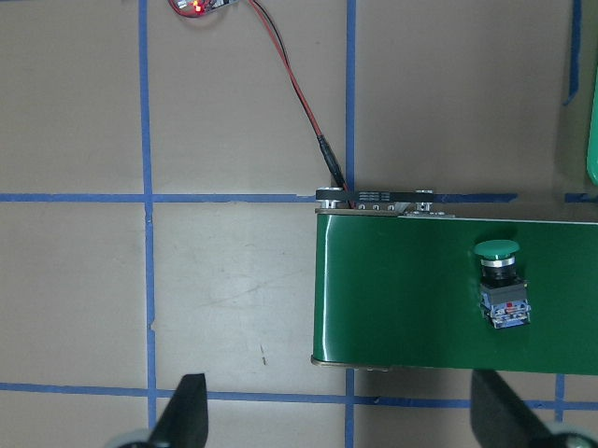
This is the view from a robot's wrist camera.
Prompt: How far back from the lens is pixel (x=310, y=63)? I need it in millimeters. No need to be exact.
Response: 491 millimeters.

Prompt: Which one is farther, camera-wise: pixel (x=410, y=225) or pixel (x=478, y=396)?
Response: Pixel (x=410, y=225).

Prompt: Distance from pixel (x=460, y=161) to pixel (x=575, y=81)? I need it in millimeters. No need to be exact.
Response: 150 millimeters.

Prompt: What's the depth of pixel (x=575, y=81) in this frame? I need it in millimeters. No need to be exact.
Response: 473 millimeters.

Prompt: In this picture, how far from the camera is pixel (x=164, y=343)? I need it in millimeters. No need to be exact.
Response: 525 millimeters.

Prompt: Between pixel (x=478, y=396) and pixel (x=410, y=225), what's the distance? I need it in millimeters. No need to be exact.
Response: 295 millimeters.

